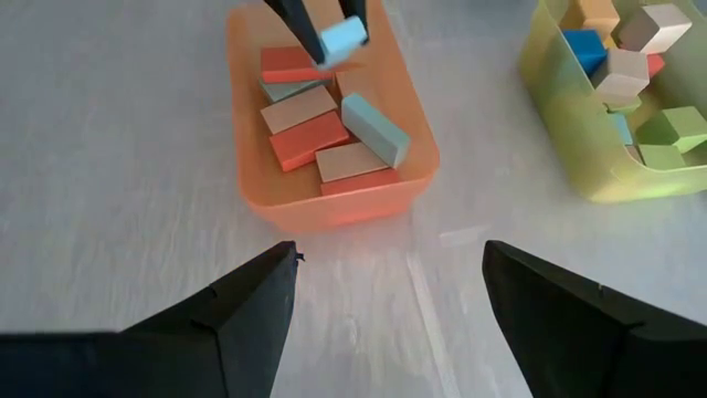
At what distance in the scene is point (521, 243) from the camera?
27.5cm

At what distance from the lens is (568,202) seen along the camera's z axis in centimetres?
29.1

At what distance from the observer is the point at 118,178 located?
0.961 feet

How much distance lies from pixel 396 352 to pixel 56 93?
0.38 m

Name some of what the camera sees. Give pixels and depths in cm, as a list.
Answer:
- blocks [320,126]: 29.5 cm
- orange tray [330,199]: 21.7 cm
- yellow tray [573,155]: 29.0 cm

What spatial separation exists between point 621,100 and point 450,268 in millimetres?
197

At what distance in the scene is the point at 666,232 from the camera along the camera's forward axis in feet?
0.92

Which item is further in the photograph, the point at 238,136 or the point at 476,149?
the point at 476,149

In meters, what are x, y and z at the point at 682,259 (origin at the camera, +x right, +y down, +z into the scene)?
(0.252, 0.046, 0.272)

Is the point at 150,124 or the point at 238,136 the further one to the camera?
the point at 150,124

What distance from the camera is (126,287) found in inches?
10.03

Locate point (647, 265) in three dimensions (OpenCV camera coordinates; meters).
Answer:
(0.223, 0.050, 0.269)

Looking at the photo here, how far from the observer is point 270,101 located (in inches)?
12.39

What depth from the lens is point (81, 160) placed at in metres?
0.30

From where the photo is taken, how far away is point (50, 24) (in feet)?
1.21

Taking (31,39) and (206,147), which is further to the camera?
(31,39)

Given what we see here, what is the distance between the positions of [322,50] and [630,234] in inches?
10.80

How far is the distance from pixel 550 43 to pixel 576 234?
0.520 feet
